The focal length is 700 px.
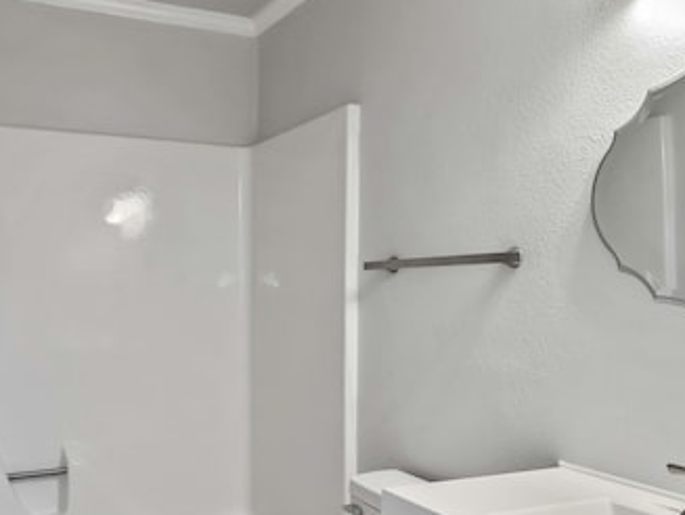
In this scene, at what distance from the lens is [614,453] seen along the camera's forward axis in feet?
4.89

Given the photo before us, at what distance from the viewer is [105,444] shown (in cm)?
258

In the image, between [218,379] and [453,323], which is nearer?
[453,323]

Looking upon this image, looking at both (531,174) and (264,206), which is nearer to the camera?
(531,174)

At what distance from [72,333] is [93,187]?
58 cm

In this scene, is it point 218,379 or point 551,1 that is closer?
point 551,1

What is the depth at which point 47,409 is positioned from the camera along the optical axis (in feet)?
8.17

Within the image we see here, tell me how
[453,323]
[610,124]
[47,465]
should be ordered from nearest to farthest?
1. [610,124]
2. [453,323]
3. [47,465]

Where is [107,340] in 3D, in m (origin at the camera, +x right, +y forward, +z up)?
(-0.93, 2.63, -0.33)

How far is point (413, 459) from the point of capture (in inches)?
79.8

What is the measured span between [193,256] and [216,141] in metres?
0.51

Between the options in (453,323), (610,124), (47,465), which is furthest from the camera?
(47,465)

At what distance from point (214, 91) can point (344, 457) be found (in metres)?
1.63

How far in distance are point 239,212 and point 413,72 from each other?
110 cm

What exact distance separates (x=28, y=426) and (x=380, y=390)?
1343 mm

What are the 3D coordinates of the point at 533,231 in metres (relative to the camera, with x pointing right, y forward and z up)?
(0.43, 1.71, 0.05)

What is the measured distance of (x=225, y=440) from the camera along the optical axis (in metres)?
2.85

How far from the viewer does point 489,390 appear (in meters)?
1.79

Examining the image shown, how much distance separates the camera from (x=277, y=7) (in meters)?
2.84

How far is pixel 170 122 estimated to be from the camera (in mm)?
2875

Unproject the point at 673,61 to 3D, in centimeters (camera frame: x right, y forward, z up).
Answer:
(61, 145, 36)

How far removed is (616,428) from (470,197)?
0.69m

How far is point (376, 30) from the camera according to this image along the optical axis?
2.30 metres
